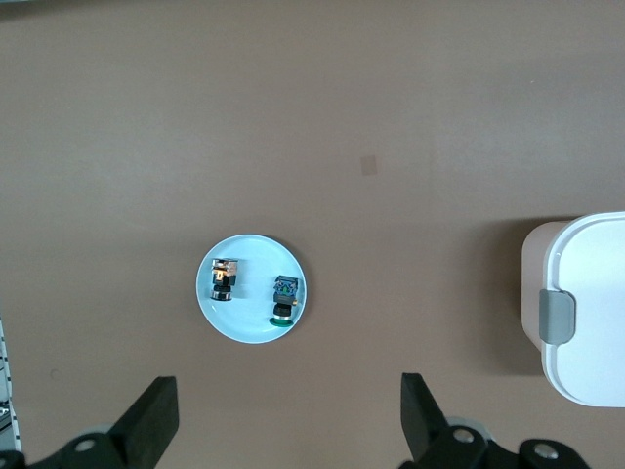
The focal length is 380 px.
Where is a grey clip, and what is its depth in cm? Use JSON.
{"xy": [558, 317], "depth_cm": 44.2}
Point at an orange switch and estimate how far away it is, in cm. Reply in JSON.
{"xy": [226, 277], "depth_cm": 60.3}
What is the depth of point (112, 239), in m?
0.654
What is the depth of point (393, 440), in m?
0.650
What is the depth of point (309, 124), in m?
0.592
